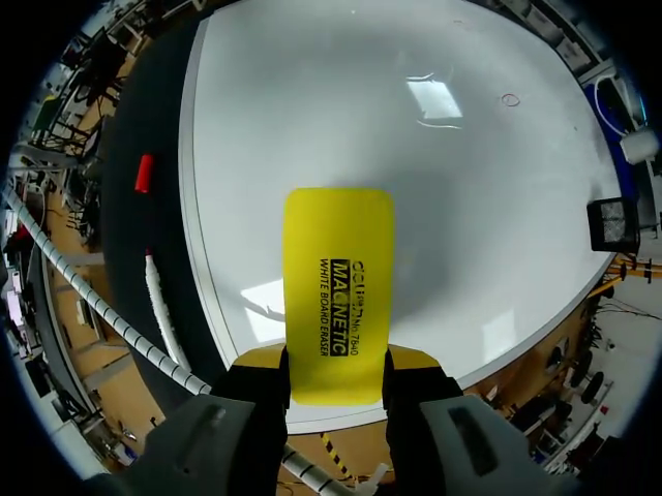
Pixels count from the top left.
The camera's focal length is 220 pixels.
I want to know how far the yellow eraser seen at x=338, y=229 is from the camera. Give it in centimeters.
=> Around 8.5 cm.
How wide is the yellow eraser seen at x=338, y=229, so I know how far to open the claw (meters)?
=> Around 0.043 m.
